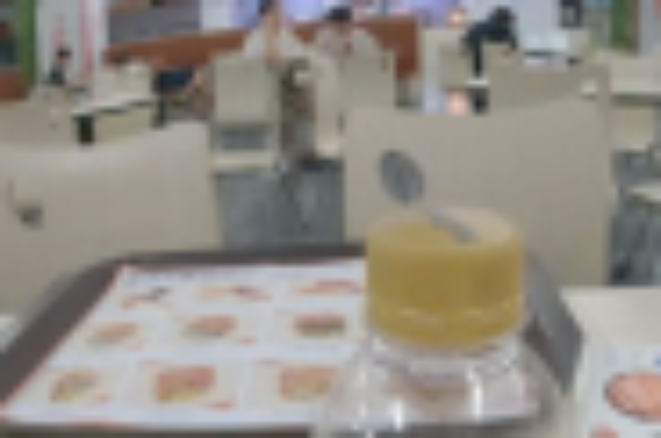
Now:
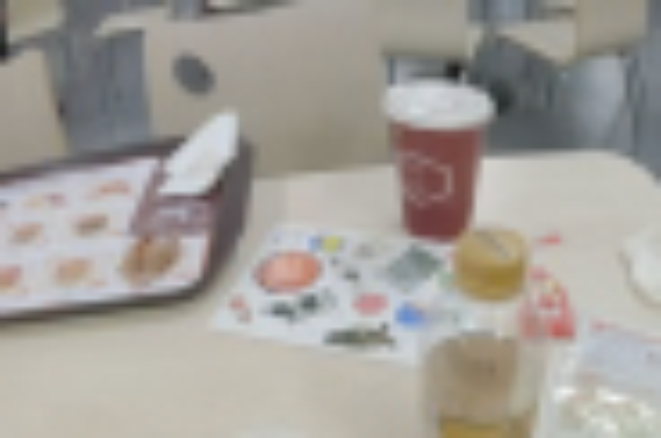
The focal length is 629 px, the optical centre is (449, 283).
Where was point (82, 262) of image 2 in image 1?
[319, 370]
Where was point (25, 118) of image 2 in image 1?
[176, 199]
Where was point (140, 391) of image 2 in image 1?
out of view
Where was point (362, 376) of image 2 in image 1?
out of view
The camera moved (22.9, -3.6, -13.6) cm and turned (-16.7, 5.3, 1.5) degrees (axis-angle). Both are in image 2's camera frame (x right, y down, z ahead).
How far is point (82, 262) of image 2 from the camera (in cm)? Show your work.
Match in image 1: (319, 370)
Lens distortion: too large to triangulate
Depth ≈ 52.7 cm
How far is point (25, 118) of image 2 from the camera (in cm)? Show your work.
Match in image 1: (176, 199)
Lens distortion: too large to triangulate
Depth ≈ 76.0 cm
